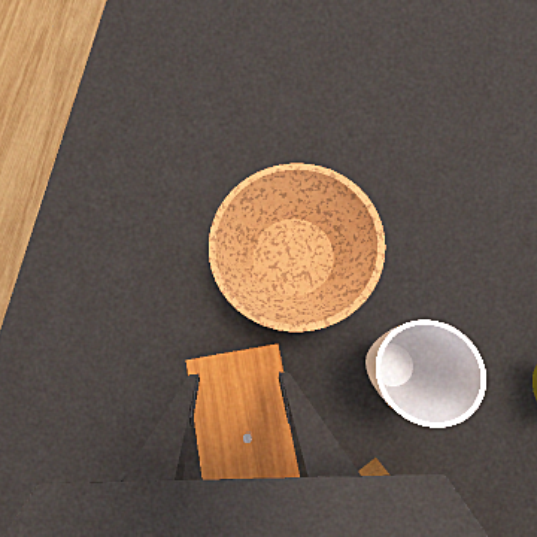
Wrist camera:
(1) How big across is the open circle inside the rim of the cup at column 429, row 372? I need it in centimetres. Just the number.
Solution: 4.1
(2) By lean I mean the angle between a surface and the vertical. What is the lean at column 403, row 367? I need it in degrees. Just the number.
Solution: 89
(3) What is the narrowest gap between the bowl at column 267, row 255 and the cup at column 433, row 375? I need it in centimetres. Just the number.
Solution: 1.8
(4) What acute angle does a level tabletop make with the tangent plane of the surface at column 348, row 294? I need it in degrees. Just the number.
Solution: 60
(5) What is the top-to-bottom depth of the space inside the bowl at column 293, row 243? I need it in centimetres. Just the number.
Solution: 3.2
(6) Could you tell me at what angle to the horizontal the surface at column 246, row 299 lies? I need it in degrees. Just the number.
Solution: 59
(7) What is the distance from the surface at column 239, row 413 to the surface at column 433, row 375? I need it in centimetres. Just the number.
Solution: 11.0
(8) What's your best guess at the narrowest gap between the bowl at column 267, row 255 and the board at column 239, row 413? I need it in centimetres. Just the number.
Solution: 1.7
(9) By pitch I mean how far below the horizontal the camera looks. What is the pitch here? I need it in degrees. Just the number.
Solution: 78
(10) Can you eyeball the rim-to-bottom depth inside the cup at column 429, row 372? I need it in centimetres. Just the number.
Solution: 5.8
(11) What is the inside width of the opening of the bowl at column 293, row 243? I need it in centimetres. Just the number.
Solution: 9.2
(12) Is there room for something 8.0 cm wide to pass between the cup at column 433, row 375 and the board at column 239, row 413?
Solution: nope
